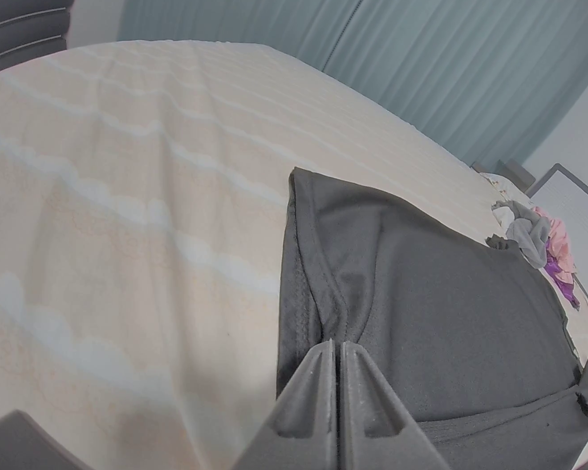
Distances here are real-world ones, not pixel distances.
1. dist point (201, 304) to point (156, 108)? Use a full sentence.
The straight-line distance between point (201, 304) and point (156, 108) is 20.9 centimeters.
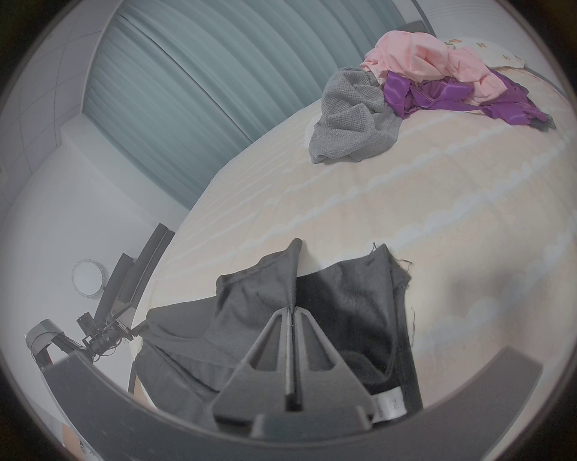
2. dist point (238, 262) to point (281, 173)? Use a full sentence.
The straight-line distance between point (238, 262) and point (281, 173) is 21.3 centimeters.
